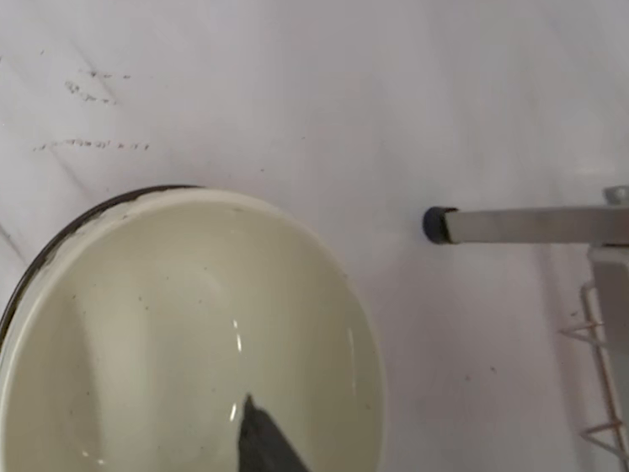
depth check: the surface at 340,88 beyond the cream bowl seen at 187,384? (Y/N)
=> Y.
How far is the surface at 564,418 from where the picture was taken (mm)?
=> 336
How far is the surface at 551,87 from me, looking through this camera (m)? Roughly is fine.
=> 0.34
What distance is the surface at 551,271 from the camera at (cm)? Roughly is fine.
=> 33
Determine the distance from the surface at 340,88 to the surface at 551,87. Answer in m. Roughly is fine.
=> 0.12
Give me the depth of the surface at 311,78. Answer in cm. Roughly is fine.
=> 27
